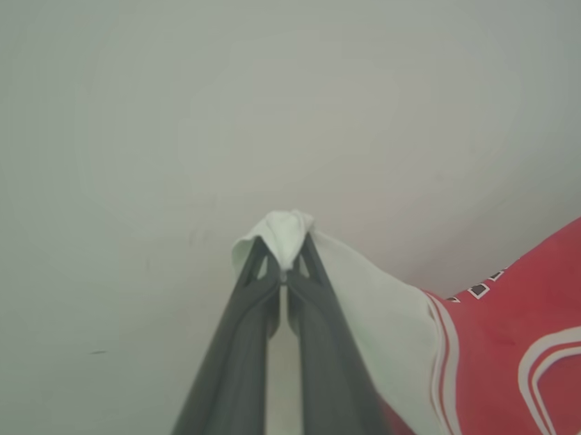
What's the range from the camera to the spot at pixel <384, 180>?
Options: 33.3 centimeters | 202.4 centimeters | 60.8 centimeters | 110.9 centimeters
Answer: 33.3 centimeters
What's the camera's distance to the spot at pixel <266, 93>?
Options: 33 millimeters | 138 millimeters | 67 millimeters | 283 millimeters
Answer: 283 millimeters
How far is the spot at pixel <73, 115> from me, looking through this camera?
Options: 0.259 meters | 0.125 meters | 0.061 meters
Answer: 0.259 meters
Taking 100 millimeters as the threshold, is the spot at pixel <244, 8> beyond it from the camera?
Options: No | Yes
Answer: Yes
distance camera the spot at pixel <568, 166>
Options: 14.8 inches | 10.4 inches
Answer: 14.8 inches
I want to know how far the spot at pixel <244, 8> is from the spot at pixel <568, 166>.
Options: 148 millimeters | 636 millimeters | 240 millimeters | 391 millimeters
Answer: 391 millimeters
